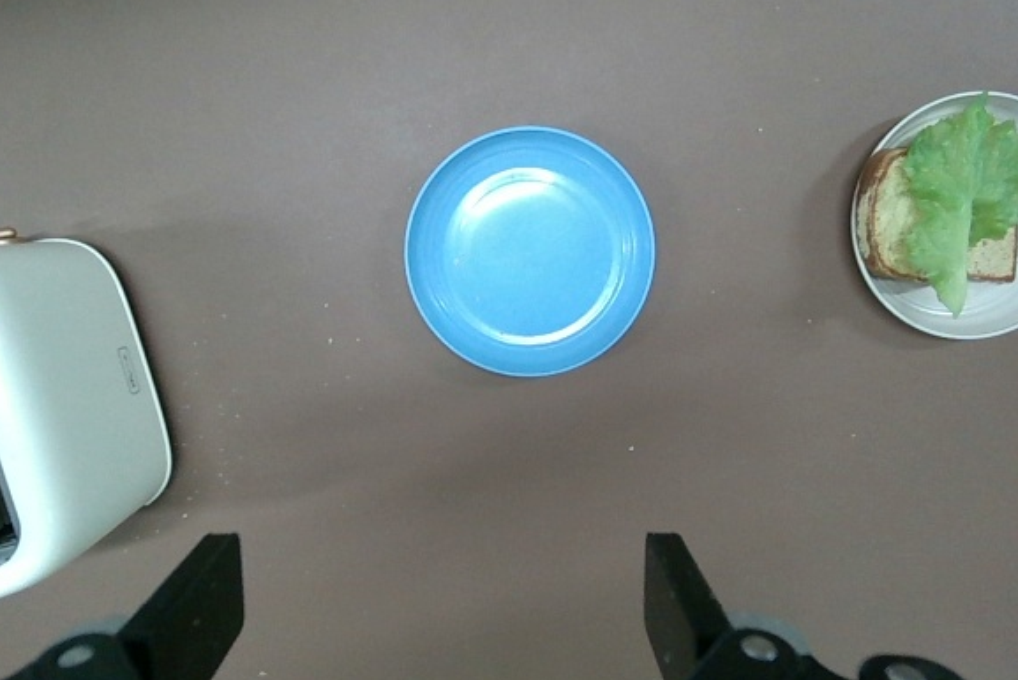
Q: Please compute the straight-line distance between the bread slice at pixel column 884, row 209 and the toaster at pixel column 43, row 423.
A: Approx. 60.5 cm
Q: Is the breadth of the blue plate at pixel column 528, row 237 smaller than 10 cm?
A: No
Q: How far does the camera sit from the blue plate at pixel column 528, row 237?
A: Approx. 55.5 cm
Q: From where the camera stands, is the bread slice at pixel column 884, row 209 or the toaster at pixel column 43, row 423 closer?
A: The toaster
